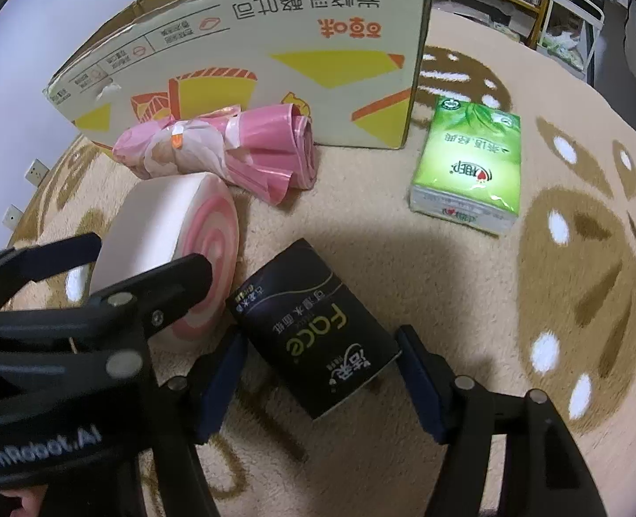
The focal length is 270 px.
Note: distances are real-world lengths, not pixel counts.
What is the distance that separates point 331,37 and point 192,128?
0.08 meters

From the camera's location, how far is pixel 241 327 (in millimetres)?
111

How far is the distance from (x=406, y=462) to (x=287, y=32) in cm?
19.7

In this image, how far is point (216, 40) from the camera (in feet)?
0.28

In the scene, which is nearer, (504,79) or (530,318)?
(530,318)

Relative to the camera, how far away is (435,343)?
0.371 ft

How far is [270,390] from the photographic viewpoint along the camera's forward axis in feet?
0.38

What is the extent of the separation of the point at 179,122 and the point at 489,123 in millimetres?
172

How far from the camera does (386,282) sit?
12.6 centimetres

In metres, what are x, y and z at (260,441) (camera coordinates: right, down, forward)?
(-0.028, 0.088, 0.108)

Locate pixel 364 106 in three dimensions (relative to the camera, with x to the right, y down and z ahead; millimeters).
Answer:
(24, -78, 122)

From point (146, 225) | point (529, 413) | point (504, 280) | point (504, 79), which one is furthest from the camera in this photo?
point (504, 79)

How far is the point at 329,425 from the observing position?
108mm

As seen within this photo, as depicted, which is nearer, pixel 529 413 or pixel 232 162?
pixel 529 413

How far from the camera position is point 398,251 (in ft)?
0.43

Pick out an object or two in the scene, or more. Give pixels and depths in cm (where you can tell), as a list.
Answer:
- green tissue pack [470, 165]: 10.7 cm
- black tissue pack [312, 332]: 10.3 cm
- pink bag roll [223, 155]: 11.2 cm
- white rack [571, 19]
- beige patterned rug [475, 296]: 11.7 cm
- cardboard box [254, 54]: 9.5 cm

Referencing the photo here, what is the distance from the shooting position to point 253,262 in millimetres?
139

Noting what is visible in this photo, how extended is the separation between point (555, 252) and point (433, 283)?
0.09 metres
